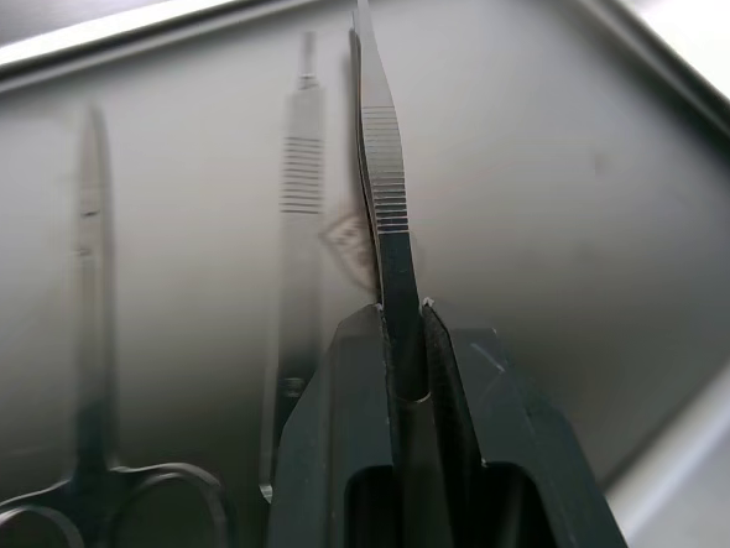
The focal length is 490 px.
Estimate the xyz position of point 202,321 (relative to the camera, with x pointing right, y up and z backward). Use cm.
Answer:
(-3.7, -1.1, -11.2)

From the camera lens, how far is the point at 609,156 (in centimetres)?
15.4

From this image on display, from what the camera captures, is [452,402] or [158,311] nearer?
[452,402]

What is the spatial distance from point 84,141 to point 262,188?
5.2 centimetres

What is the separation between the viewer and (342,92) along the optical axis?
146mm

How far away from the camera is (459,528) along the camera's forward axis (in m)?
0.067

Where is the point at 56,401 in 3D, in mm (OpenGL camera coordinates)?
(-65, -27, -100)

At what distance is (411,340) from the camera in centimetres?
9.7

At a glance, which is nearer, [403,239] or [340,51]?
[403,239]

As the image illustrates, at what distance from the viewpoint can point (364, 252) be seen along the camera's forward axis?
119 mm

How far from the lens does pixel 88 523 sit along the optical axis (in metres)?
0.090

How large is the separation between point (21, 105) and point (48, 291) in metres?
0.057

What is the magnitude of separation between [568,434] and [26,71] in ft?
0.518

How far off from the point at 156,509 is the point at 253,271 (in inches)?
2.12

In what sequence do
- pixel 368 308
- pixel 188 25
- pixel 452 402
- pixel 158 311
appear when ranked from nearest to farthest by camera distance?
pixel 452 402, pixel 368 308, pixel 158 311, pixel 188 25

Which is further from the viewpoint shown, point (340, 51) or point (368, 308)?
point (340, 51)

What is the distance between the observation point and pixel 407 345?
0.096 m

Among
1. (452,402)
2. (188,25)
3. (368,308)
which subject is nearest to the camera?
(452,402)

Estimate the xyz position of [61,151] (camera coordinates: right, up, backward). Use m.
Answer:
(-0.082, 0.033, -0.128)

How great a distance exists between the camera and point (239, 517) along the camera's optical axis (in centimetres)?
9.4

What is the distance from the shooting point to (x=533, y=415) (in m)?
0.065
